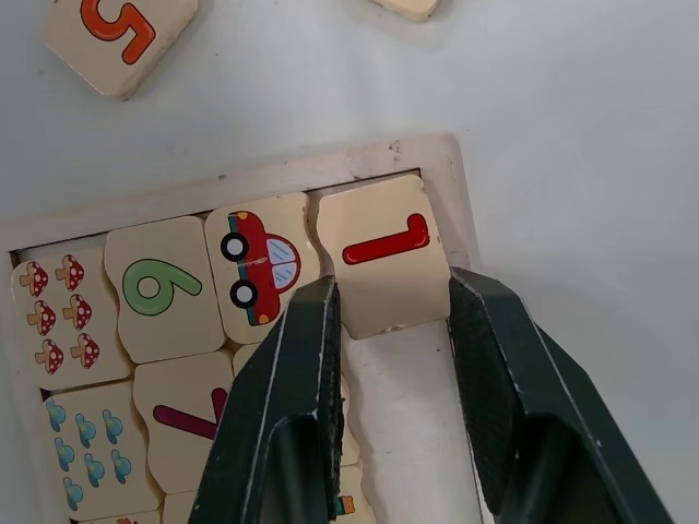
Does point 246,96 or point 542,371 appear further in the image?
point 246,96

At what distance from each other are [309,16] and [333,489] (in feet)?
0.343

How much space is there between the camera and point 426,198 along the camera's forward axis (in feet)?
0.321

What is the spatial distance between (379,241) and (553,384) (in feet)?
0.157

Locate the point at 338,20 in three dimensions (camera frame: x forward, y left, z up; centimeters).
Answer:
(10.4, 0.3, 5.9)

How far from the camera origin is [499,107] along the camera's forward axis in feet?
0.336

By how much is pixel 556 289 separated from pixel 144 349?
0.106 m

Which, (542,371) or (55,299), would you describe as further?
(55,299)

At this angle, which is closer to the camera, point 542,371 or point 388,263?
point 542,371

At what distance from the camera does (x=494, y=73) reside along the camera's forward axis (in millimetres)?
102

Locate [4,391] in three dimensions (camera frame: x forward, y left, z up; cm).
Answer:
(12.1, 9.9, -3.8)

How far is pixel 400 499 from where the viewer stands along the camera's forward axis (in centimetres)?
11.0

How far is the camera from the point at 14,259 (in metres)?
0.116

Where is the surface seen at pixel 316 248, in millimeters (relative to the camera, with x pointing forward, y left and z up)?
(105, 8, 3)

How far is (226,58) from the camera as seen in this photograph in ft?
0.352

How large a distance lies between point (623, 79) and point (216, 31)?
10.0cm

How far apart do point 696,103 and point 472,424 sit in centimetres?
9.1

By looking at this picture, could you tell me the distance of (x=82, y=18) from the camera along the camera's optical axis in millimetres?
106

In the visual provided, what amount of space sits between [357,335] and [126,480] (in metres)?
0.077

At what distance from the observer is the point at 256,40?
106 millimetres

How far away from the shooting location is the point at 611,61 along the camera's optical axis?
0.099 m
